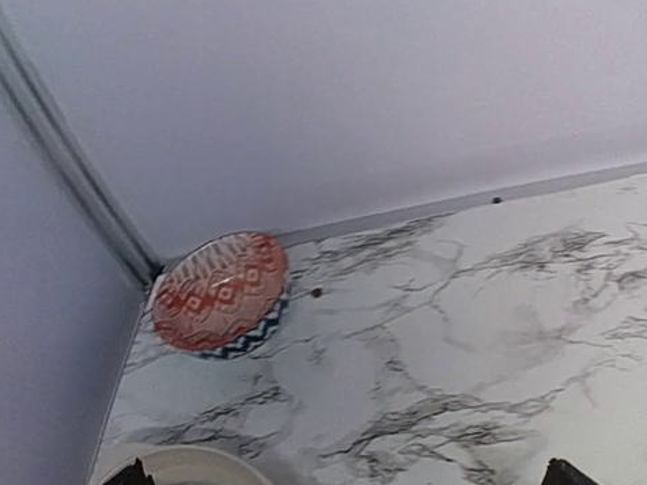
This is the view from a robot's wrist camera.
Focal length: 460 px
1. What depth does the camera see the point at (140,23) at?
Maybe 13.5 in.
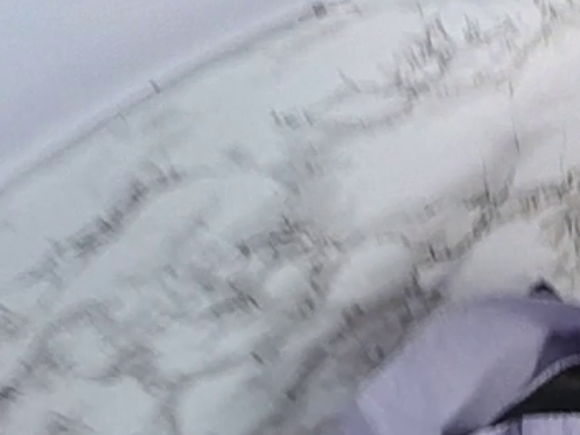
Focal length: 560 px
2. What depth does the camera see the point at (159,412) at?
Maybe 8.9 in.
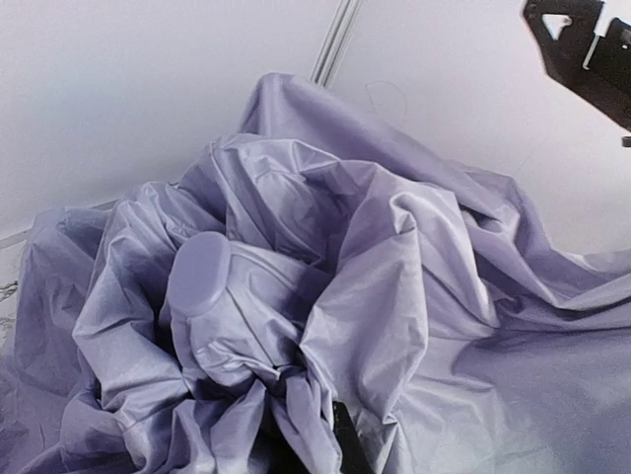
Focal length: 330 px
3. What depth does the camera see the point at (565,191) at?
Maybe 19.9 in.
